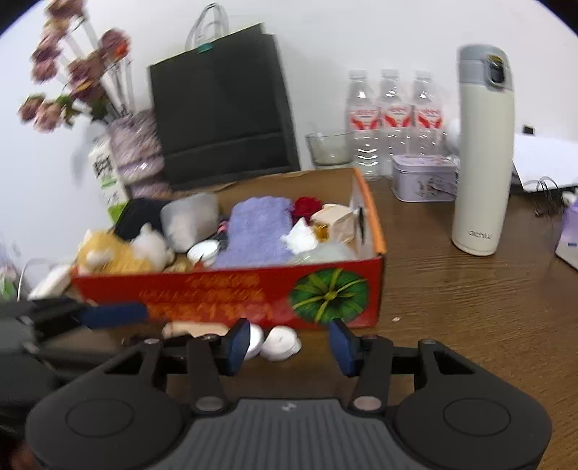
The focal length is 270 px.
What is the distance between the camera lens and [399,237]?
31.4cm

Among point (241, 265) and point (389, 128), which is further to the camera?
point (389, 128)

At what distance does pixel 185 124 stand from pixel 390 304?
44.8 centimetres

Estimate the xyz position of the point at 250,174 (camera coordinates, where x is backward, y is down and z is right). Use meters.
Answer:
(-0.459, -0.152, -0.073)

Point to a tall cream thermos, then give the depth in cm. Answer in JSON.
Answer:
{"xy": [482, 163], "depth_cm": 20.2}

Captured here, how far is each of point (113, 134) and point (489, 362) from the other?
0.675 metres

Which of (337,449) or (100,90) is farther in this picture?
(100,90)

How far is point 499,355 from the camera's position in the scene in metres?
0.152

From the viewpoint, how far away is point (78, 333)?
0.248m

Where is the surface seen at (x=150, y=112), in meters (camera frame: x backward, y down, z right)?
(-0.436, -0.300, -0.288)

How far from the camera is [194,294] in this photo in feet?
0.670

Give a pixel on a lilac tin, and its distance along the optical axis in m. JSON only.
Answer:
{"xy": [423, 176], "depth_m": 0.367}

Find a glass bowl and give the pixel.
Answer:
(329, 148)

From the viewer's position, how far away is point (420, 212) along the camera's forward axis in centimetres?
36.2

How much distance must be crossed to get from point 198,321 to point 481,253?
0.999ft

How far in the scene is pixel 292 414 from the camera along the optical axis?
52 millimetres

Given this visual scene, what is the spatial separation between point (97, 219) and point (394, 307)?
877 mm

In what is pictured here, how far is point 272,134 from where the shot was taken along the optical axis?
41.2cm

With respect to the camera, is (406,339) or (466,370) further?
(406,339)

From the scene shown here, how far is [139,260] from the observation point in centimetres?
26.8

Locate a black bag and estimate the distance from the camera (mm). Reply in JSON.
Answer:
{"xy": [220, 108], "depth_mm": 400}

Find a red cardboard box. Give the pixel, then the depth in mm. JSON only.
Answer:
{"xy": [224, 289], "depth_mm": 197}
